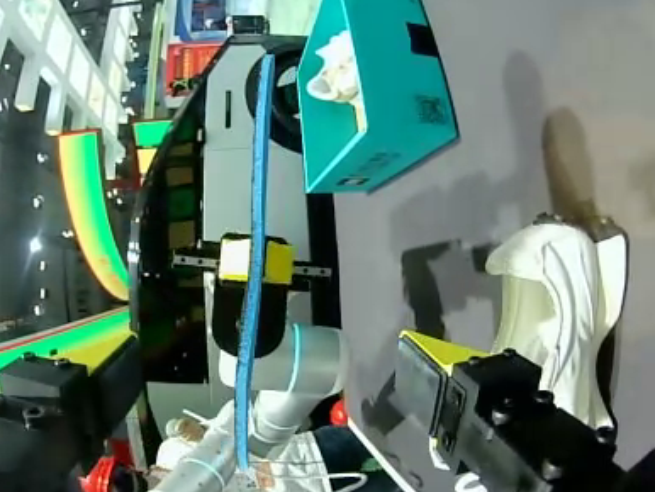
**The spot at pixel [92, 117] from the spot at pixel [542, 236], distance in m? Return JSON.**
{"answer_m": 8.31}

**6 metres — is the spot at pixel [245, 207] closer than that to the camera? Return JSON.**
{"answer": true}

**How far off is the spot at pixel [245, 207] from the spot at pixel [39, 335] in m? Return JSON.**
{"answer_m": 5.64}

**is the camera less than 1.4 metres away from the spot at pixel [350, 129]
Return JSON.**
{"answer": true}

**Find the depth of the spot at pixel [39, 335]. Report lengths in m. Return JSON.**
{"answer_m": 5.03}

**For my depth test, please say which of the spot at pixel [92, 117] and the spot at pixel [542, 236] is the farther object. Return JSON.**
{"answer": "spot at pixel [92, 117]"}

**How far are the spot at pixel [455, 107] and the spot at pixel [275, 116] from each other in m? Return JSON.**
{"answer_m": 2.58}

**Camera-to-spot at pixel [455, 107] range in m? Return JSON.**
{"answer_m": 0.45}

